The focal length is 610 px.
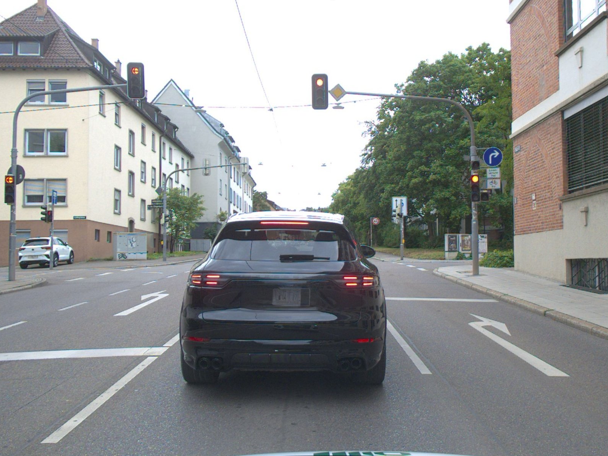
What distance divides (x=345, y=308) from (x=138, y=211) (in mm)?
44411

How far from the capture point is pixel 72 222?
3738 centimetres

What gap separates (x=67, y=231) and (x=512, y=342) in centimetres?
3374

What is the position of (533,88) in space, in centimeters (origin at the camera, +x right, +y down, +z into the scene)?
(686, -396, 1802)

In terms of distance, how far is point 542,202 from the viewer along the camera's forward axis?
17.4m

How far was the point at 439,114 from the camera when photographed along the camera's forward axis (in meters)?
40.4

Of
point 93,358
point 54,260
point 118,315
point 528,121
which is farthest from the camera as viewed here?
point 54,260

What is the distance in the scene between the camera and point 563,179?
1590 centimetres

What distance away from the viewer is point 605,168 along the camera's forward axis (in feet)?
45.6

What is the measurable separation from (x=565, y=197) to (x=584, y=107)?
2.19 meters

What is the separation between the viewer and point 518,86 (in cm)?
1930

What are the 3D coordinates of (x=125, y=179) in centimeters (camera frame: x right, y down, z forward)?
(-1281, -334, 4465)

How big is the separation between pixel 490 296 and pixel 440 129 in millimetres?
32076

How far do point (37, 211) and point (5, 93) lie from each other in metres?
7.12

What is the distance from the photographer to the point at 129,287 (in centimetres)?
1783

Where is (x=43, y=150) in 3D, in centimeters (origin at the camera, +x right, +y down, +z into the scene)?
(-1696, -485, 4080)

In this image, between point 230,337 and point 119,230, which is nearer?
point 230,337

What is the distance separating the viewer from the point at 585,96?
14550 mm

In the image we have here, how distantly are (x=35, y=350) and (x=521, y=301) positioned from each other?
921 cm

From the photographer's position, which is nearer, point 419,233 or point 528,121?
point 528,121

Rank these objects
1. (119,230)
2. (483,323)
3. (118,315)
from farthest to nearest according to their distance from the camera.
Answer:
(119,230), (118,315), (483,323)

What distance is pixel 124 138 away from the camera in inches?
1758

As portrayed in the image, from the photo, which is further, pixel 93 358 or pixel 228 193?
pixel 228 193
